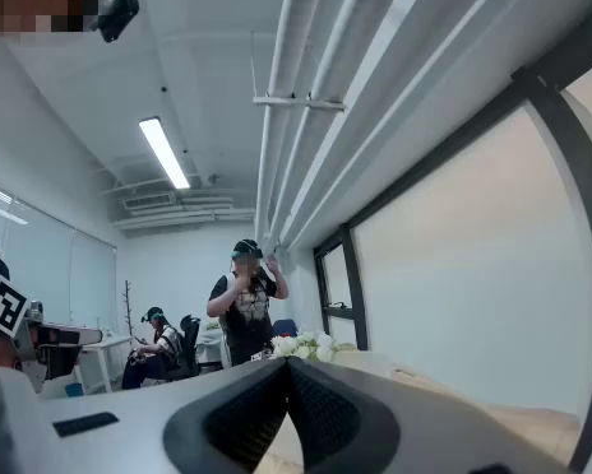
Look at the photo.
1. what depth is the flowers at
45 cm or so.
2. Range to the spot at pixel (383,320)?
Roughly 135 cm.
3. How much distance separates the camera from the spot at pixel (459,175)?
Maybe 78 cm.
